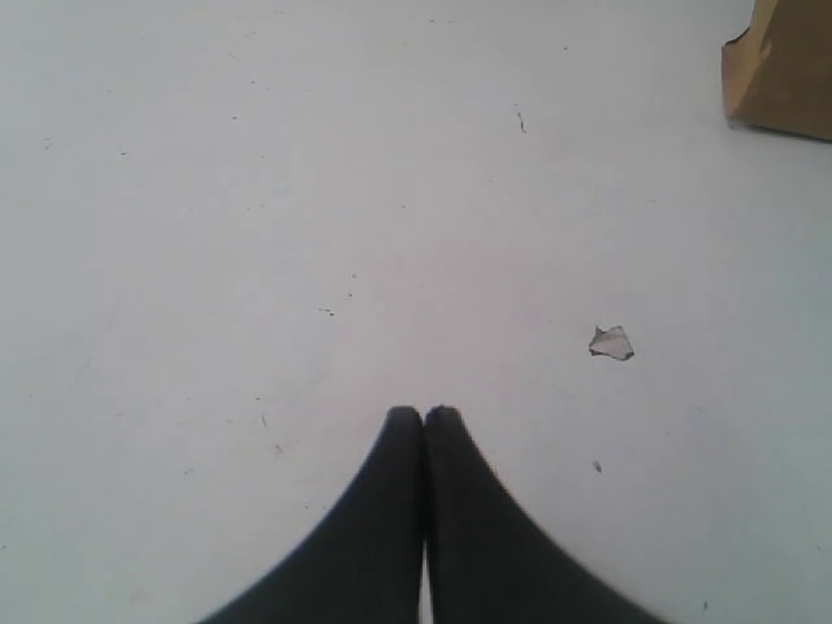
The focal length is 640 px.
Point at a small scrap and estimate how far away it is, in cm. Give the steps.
Pixel: (611, 341)
Endpoints: (589, 343), (631, 343)
Apparent size = 631 - 589 = 42 px
Physical size ≈ 2.0 cm
Depth = focal length × physical size / apparent size = 640 × 2.0 / 42 = 30.5 cm
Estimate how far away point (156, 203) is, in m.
0.395
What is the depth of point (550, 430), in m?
0.275
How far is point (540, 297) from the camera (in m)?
0.337
